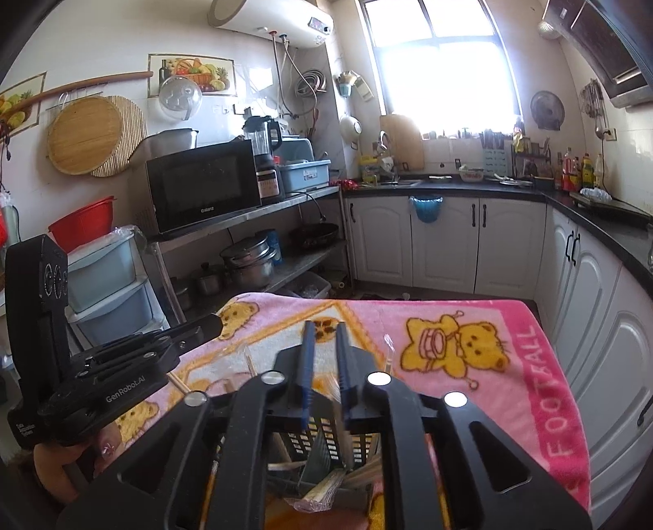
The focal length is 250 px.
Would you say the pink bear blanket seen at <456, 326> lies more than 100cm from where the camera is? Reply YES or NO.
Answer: NO
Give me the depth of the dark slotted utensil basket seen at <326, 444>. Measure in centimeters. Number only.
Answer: 21.4
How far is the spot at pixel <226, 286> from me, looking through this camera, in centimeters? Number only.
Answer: 115.1
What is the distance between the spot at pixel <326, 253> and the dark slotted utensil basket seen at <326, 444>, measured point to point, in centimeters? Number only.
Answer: 127.9
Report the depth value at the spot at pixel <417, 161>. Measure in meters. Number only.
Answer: 1.689
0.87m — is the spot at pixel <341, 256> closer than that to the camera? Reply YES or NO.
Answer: NO
